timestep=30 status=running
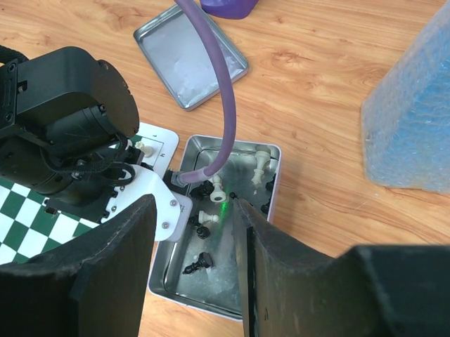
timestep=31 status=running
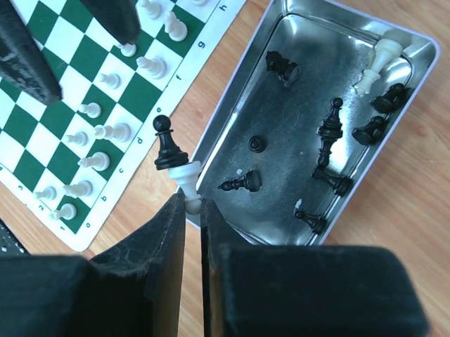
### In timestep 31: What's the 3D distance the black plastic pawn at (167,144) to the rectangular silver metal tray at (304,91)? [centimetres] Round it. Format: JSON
{"answer_cm": 17}

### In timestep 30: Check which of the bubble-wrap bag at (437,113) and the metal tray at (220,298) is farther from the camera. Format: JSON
{"answer": "metal tray"}

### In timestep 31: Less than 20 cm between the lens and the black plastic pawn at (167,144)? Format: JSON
{"answer": true}

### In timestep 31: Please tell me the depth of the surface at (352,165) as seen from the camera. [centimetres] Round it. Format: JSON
{"answer_cm": 25}

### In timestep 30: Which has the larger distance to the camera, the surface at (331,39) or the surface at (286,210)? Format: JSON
{"answer": "surface at (331,39)"}

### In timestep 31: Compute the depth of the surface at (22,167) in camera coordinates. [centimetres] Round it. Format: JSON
{"answer_cm": 34}

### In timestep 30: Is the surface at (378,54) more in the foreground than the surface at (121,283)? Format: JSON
{"answer": false}

